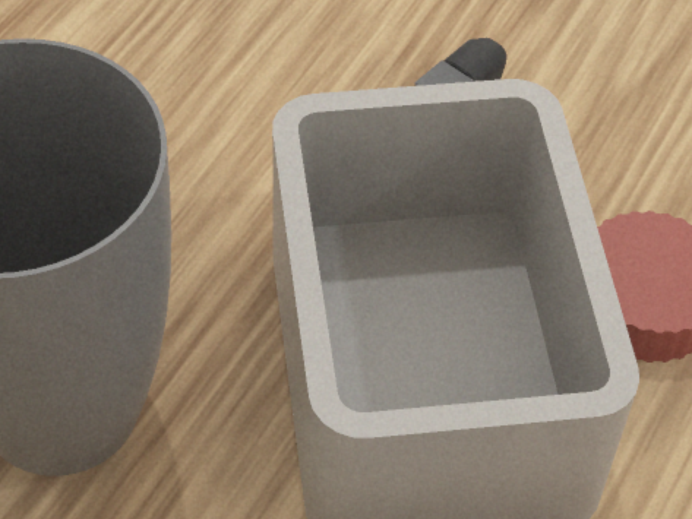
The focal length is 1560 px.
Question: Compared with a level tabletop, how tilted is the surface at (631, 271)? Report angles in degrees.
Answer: 0

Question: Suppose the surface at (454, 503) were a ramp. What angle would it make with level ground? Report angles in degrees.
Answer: 90

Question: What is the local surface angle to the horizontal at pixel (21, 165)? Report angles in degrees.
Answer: 86

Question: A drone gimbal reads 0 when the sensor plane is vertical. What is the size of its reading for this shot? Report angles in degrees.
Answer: 53

